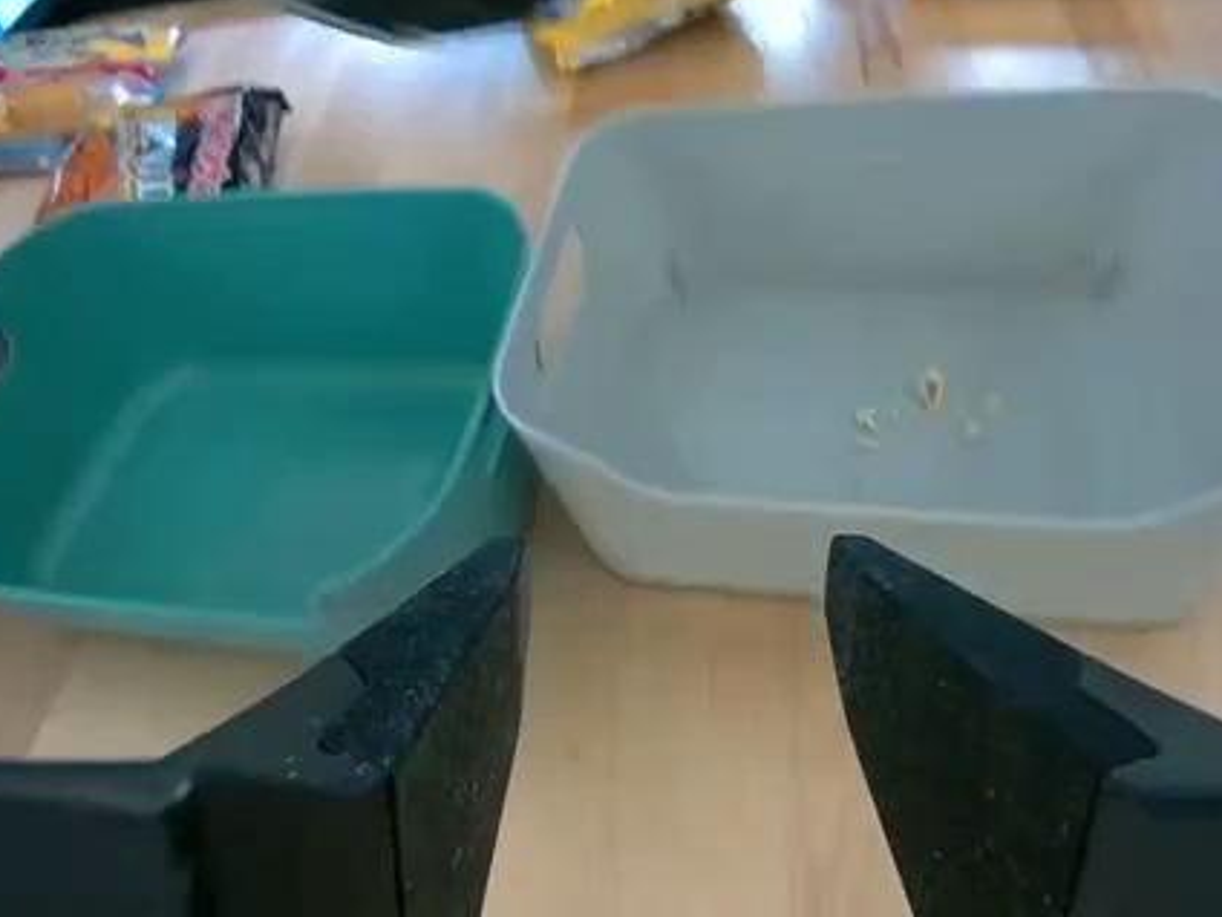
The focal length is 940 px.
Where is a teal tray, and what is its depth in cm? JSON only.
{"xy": [185, 451], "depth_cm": 36.4}
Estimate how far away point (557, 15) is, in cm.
47.0
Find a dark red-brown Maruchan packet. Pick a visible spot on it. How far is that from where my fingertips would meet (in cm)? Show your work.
Where the fingertips would meet: at (674, 571), depth ≈ 11.0 cm
Dark red-brown Maruchan packet: at (191, 148), depth ≈ 44.4 cm
Ahead = object depth - fingertip depth = 44.4 - 11.0 = 33.4 cm
Right of the fingertips ≈ -19.9 cm
Down from the fingertips ≈ -14.3 cm
Straight-line distance = √(ahead² + right² + down²) = √(33.4² + (-19.9)² + (-14.3)²) = 41.4 cm
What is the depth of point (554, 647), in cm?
28.4
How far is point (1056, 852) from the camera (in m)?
0.061
